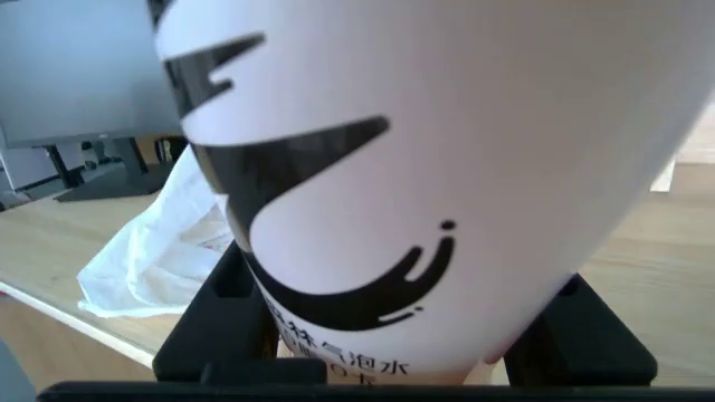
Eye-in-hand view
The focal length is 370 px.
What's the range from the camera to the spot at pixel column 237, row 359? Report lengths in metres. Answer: About 0.067 metres.
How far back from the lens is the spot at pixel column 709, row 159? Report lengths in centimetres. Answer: 43.6 centimetres, roughly.
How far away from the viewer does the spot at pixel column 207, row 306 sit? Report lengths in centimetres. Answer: Maybe 7.9 centimetres.
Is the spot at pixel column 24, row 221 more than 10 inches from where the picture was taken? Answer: Yep.
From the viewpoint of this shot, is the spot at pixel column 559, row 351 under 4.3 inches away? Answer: Yep.
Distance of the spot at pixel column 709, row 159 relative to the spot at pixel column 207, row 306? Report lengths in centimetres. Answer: roughly 58.7 centimetres
